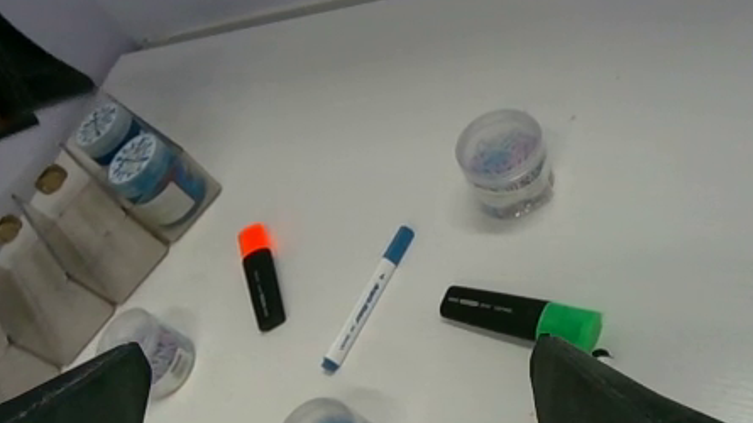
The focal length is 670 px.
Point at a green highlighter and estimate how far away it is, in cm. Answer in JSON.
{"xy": [506, 313], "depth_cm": 41.6}
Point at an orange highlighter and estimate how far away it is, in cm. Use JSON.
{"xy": [254, 244], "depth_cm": 56.7}
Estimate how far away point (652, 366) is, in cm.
37.1
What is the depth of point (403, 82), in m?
0.61
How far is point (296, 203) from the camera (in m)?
0.59
